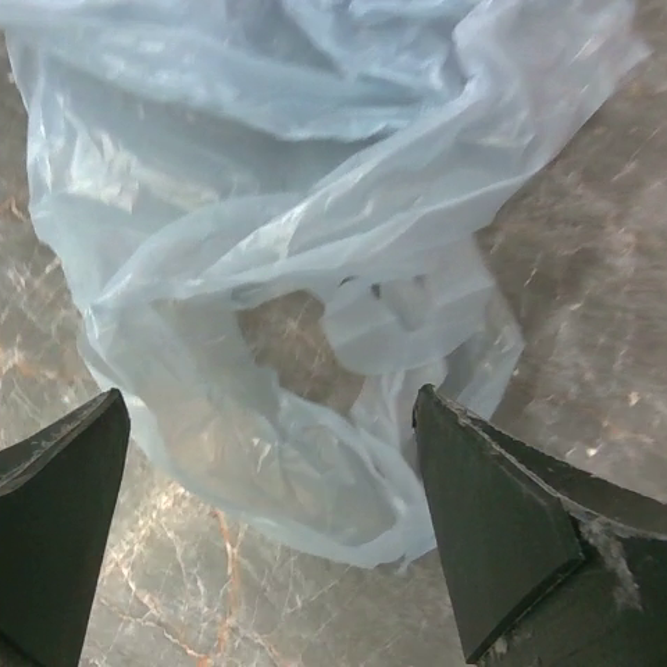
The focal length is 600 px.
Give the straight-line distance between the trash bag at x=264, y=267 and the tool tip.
Approx. 4.1 cm.
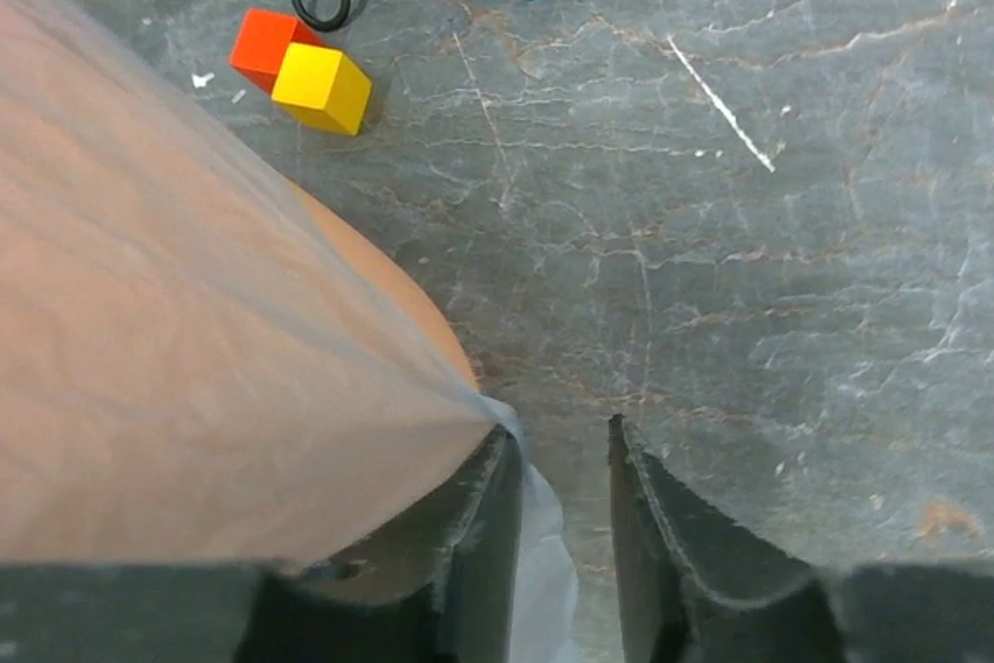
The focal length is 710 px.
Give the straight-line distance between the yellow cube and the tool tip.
Approx. 19.9 cm.
